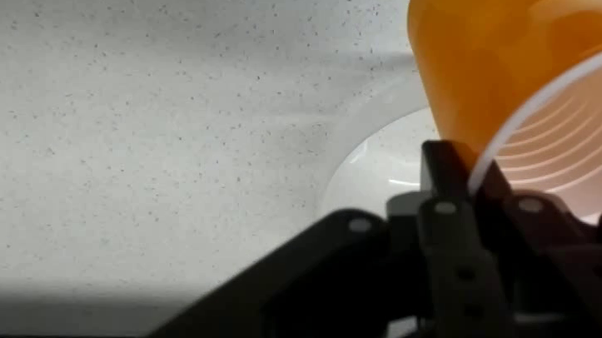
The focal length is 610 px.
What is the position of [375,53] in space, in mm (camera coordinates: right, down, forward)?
(55, -85, 442)

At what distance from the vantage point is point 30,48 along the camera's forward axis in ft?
1.422

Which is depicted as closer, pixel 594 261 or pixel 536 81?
pixel 594 261

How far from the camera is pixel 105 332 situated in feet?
2.153

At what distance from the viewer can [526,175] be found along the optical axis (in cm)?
22.1

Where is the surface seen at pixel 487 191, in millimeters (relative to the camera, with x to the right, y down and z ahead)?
(43, 5, 140)

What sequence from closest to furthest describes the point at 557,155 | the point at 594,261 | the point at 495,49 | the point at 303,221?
the point at 594,261
the point at 495,49
the point at 557,155
the point at 303,221

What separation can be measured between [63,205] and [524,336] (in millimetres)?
498

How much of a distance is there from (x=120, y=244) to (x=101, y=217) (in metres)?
0.036

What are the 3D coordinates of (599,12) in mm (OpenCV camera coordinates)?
(75, -39, 147)

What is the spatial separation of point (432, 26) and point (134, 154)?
0.347m

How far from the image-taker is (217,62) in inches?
17.49

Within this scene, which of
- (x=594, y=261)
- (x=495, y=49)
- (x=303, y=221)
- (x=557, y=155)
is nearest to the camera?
(x=594, y=261)

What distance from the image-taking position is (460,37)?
180 mm

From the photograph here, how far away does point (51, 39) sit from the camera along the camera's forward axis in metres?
0.429

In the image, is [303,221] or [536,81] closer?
[536,81]

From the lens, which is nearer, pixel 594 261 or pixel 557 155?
pixel 594 261

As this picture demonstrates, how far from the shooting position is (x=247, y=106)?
472 millimetres

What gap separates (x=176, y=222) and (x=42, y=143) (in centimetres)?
12.9

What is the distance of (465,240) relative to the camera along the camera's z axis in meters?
0.115

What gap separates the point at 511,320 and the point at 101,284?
1.858ft

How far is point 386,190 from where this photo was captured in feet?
1.711

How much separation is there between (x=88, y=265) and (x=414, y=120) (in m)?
0.330
